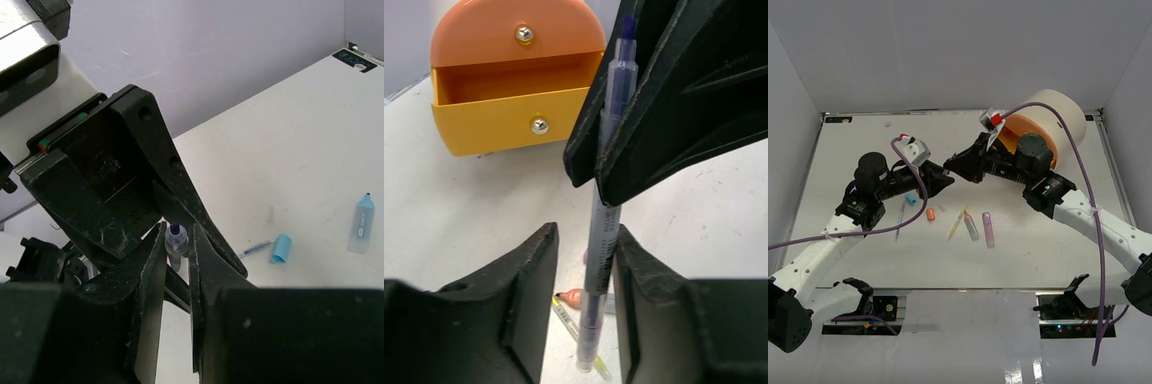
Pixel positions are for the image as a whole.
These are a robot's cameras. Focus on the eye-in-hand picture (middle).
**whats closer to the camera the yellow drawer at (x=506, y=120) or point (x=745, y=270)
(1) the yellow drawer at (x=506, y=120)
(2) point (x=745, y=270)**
(1)

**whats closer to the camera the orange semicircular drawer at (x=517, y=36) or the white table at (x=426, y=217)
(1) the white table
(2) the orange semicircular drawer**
(2)

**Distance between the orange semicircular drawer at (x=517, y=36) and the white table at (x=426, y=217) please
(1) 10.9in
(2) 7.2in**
(1)

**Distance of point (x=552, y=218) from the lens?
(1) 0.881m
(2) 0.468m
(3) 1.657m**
(2)

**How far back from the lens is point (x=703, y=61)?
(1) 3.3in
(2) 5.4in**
(1)

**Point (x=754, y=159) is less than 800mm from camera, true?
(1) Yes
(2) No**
(1)

